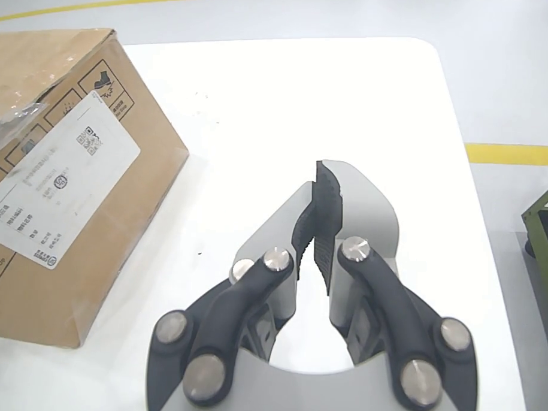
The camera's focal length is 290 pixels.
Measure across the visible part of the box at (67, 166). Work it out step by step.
Physical span ≈ 28.0 cm
Edge pixels: (67, 30), (67, 346)
Span in pixels = 346 - 30 = 316 px
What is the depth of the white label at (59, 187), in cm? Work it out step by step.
Physical span ≈ 12.9 cm
Edge pixels: (7, 247), (119, 121)
Span in pixels = √((119 - 7)² + (247 - 121)²) = 169 px
Distance from the camera = focal length · physical span / span in pixels = 290 · 12.9 / 169 = 22.1 cm
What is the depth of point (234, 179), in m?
0.34
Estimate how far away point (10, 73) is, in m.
0.21
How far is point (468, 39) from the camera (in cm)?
150.5
